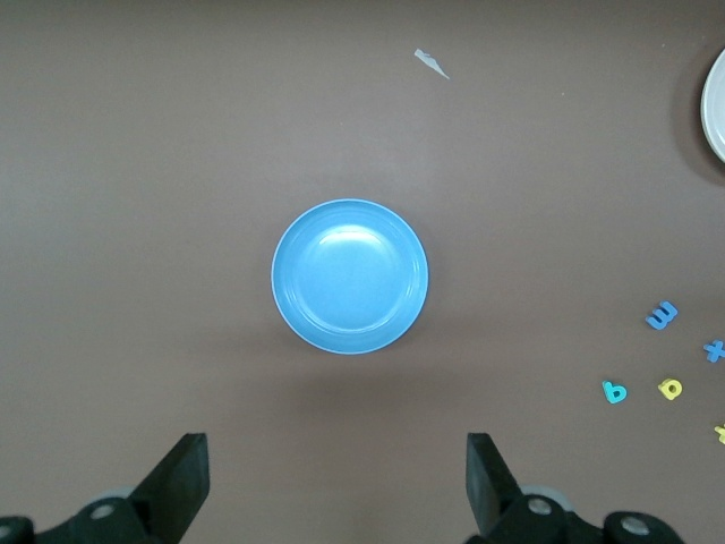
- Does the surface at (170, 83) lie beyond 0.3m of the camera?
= yes
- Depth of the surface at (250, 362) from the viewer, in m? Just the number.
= 0.586
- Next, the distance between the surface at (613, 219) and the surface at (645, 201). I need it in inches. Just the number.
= 1.9
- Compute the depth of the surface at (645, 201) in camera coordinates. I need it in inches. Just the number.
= 22.5
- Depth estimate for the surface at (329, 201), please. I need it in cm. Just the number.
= 56.7
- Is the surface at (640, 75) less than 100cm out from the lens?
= yes
